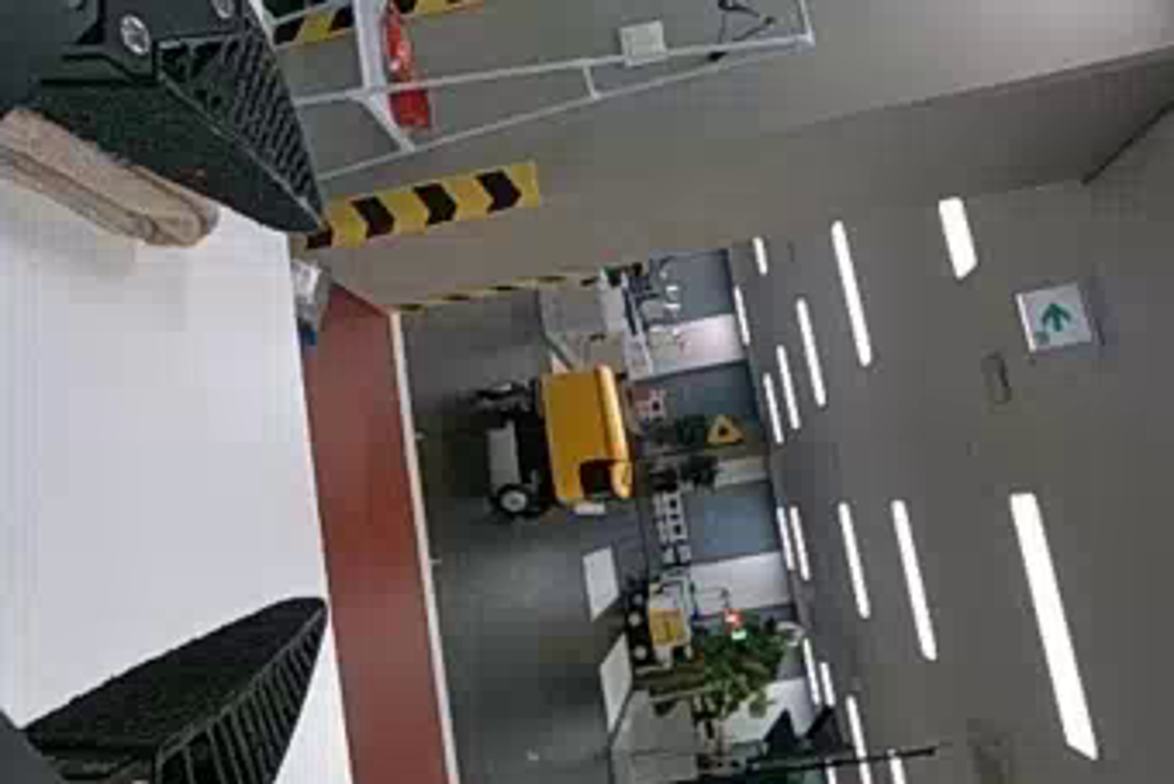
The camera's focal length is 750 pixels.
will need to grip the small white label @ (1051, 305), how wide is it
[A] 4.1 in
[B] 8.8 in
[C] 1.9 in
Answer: [B] 8.8 in
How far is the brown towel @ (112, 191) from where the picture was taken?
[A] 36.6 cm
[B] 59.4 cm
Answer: [A] 36.6 cm
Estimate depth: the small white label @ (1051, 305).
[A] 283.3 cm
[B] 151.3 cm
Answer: [A] 283.3 cm
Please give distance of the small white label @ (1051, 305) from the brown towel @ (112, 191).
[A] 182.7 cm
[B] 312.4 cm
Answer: [B] 312.4 cm
